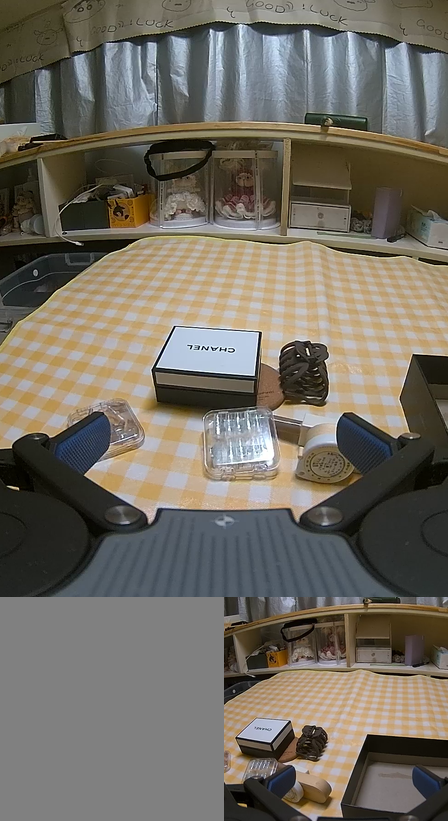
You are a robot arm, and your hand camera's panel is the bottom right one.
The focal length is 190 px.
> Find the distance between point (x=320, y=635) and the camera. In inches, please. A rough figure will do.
about 35 inches
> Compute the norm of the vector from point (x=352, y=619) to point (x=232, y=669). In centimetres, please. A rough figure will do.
about 85 centimetres
